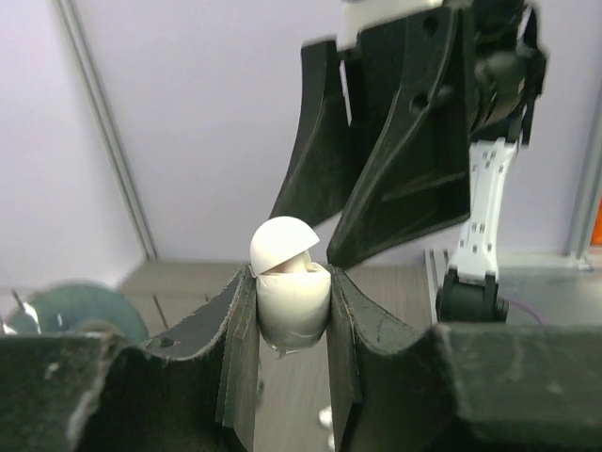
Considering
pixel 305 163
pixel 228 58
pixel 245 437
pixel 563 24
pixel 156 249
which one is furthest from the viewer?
pixel 156 249

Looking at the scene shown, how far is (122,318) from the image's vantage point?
1.668 ft

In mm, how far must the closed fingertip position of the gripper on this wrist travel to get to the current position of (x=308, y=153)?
79

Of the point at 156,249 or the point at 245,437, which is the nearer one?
the point at 245,437

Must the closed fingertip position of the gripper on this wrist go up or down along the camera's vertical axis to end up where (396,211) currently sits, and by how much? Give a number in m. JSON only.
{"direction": "up", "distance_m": 0.026}

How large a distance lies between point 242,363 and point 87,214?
88.0 centimetres

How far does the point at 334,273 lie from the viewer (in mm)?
129

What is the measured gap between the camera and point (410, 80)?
16.4cm

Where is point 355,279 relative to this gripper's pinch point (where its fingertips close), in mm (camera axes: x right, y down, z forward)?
(116, 90, 635)

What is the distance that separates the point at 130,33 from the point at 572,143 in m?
0.894

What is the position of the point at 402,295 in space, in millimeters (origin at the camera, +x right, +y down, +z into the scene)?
(194, 130, 715)

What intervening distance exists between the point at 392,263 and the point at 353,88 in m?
0.675

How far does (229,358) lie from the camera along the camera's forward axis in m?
0.074

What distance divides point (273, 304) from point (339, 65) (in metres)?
0.154

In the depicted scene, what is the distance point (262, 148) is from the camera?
0.811 m

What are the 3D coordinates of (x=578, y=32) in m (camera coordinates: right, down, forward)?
(0.449, -0.316, 0.593)

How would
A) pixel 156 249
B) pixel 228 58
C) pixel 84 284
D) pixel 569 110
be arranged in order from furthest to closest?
pixel 156 249 → pixel 228 58 → pixel 569 110 → pixel 84 284

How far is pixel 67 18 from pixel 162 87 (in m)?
0.225

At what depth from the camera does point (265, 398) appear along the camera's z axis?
1.767 feet

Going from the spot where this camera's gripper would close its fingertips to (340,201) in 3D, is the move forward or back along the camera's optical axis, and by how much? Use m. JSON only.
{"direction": "forward", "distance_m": 0.076}

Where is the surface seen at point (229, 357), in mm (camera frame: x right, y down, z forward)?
(-15, 26, 73)

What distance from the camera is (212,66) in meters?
0.756

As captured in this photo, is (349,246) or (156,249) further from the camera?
(156,249)

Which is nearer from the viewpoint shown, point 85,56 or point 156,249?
point 85,56

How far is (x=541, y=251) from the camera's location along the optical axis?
76.4 centimetres

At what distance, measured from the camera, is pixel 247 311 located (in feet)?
0.326

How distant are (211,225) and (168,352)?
896 mm
